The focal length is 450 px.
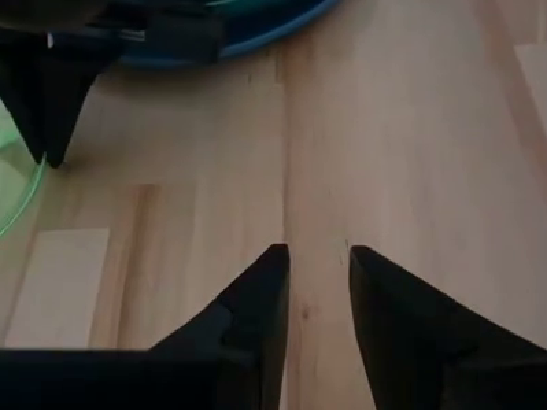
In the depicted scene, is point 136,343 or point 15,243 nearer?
point 136,343

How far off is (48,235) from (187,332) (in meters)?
0.211

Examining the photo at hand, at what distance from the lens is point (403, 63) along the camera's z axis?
10.61 inches

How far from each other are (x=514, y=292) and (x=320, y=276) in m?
0.088

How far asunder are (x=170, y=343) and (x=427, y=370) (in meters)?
0.037

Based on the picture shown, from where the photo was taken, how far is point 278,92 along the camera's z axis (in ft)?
0.892

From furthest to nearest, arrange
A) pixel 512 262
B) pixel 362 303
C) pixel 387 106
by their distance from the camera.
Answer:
1. pixel 387 106
2. pixel 512 262
3. pixel 362 303

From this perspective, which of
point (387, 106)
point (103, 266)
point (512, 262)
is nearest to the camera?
point (512, 262)

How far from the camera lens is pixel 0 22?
0.153 metres

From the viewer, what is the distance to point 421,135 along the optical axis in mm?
243

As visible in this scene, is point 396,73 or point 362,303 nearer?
point 362,303

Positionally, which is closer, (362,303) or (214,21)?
(362,303)

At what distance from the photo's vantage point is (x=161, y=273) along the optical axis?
22.5 centimetres

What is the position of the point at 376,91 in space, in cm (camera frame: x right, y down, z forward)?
(6.2, -6.8, 26.2)

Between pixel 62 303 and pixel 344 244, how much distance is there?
14.3 centimetres

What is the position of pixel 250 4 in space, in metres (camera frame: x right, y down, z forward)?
(-0.014, -0.119, 0.260)

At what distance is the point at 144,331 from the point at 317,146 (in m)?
0.131

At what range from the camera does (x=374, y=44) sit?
28.1 cm

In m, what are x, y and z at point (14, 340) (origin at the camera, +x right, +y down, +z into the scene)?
(-0.125, 0.065, 0.217)

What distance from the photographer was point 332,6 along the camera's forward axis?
0.304 metres

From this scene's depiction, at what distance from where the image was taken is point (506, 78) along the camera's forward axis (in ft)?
0.833

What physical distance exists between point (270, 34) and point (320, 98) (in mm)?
50

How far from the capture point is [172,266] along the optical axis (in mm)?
226
